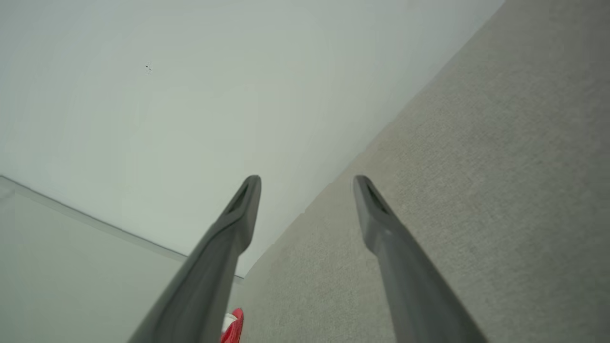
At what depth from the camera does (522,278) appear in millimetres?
141

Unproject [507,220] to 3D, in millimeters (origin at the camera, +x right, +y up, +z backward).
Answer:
(149, -38, -165)

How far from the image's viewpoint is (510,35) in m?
0.25

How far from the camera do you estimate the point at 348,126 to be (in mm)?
612

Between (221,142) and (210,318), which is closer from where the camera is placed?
(210,318)

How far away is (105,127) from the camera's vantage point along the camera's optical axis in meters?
0.69

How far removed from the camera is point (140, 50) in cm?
55.9

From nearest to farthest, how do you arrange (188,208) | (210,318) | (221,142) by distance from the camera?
1. (210,318)
2. (221,142)
3. (188,208)

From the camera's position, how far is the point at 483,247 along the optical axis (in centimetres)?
16.9

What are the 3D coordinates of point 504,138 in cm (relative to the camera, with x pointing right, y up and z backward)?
(17.5, 2.7, -19.6)

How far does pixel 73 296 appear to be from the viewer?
74.6 cm

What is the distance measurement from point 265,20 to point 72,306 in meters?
1.07

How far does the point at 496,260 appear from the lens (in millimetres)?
158

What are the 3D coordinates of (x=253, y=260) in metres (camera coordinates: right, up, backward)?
(-0.214, -0.394, -0.999)

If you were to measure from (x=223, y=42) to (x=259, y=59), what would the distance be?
9.1 cm

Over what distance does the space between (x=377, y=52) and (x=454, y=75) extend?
24.3cm

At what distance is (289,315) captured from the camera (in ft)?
1.15

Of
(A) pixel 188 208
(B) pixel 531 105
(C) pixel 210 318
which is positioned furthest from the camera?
(A) pixel 188 208

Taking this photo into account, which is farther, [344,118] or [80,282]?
[80,282]

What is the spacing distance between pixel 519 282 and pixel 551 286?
1.6cm

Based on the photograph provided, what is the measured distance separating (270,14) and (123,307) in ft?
3.46

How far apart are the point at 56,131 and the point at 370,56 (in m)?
0.98
